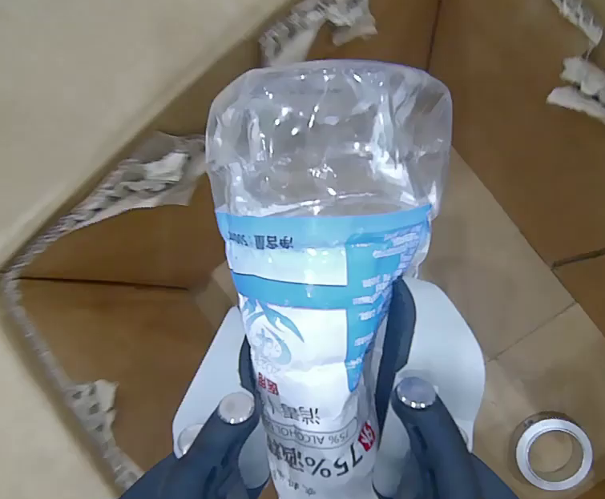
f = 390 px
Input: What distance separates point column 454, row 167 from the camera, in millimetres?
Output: 275
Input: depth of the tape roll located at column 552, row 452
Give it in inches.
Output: 9.5
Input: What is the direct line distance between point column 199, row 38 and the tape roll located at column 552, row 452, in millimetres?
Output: 318
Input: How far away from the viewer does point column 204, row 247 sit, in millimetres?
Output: 272
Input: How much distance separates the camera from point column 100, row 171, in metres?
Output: 0.161
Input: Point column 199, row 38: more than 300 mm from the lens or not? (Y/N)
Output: N
